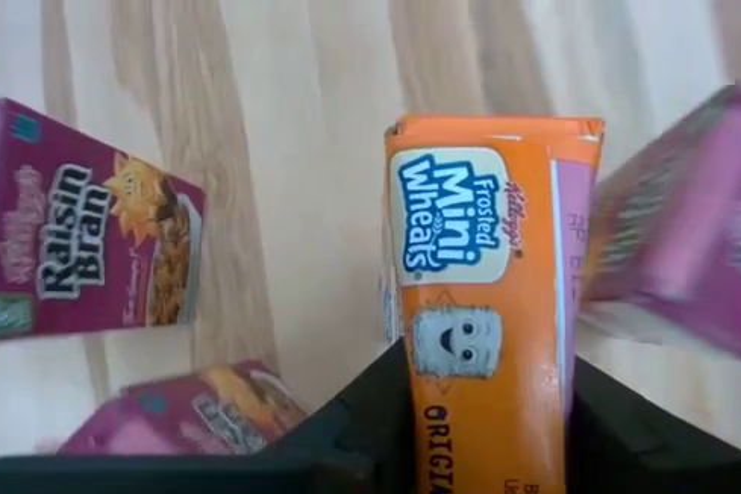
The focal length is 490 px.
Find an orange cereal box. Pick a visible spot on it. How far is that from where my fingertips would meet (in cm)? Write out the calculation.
Where the fingertips would meet: at (472, 358), depth ≈ 10.9 cm
Orange cereal box: at (487, 288), depth ≈ 6.7 cm
Ahead = object depth - fingertip depth = 6.7 - 10.9 = -4.2 cm
Right of the fingertips ≈ -0.2 cm
Down from the fingertips ≈ -1.7 cm
Distance = √(ahead² + right² + down²) = √((-4.2)² + (-0.2)² + (-1.7)²) = 4.5 cm
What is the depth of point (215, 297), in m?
0.257
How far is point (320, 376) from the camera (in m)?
0.254
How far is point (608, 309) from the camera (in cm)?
17.3
